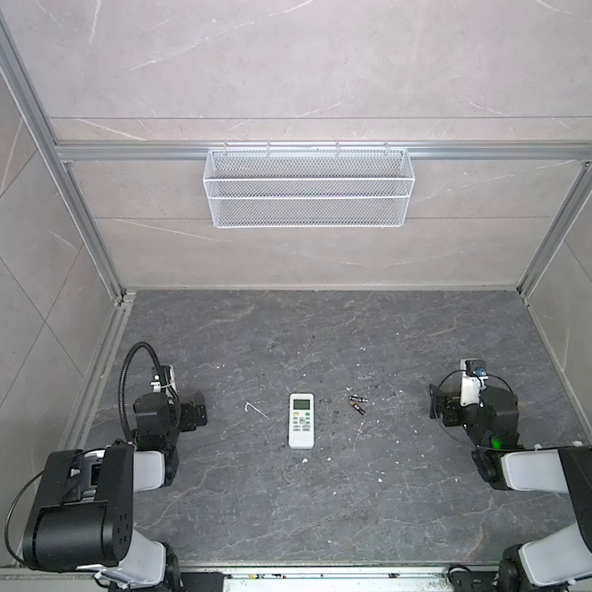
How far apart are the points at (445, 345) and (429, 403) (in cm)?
18.7
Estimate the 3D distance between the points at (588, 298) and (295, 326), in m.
0.713
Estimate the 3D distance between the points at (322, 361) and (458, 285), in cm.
50.6
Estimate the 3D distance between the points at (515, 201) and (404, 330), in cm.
41.7
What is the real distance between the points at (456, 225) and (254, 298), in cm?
57.5
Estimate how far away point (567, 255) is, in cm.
110.4
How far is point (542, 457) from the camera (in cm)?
59.7
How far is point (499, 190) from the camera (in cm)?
103.3
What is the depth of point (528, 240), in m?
1.143
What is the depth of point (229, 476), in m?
0.893
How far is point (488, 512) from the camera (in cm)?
84.6
